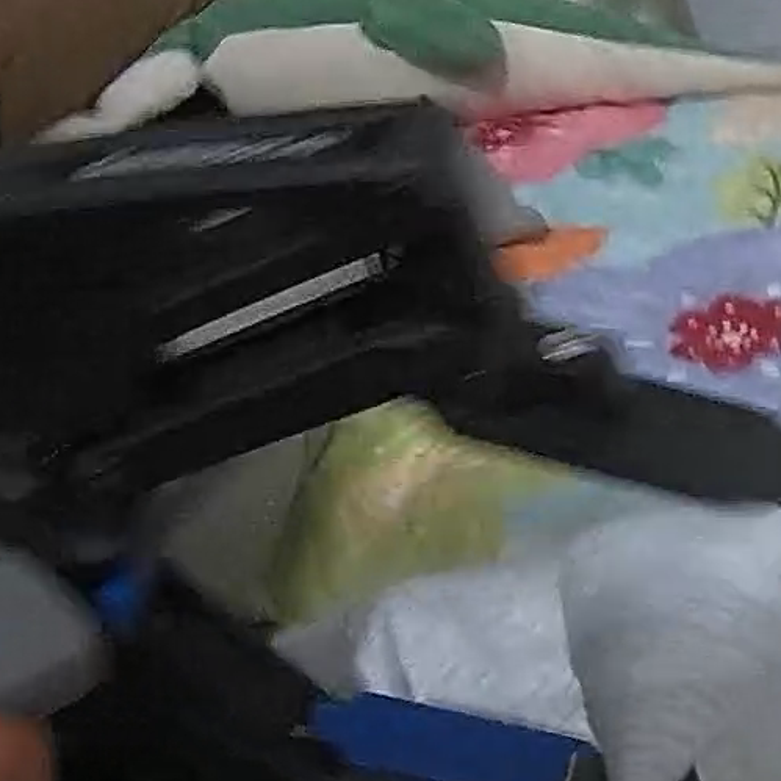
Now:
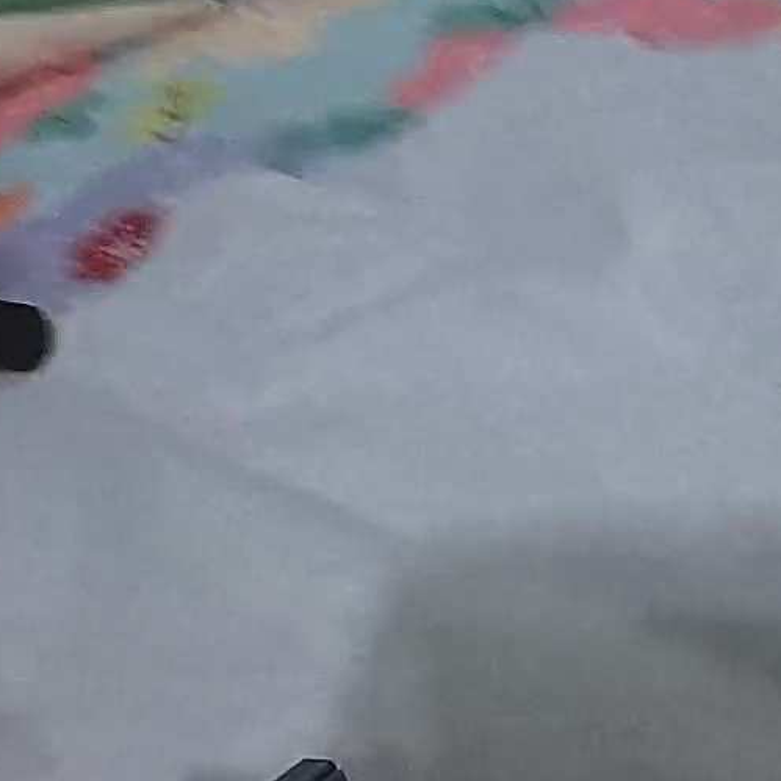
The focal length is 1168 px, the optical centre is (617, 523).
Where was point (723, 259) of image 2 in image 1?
out of view
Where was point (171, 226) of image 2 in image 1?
out of view
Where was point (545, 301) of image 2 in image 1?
out of view
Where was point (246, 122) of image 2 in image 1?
out of view
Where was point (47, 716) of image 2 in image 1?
out of view
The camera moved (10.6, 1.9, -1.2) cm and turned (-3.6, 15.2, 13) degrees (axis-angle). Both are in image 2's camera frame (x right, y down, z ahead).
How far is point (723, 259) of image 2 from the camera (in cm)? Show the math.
Same point in image 1: out of view, so can't triangulate
Depth by eye ≈ 29.8 cm
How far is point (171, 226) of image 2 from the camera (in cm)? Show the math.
Same point in image 1: out of view, so can't triangulate
Depth by eye ≈ 40.9 cm
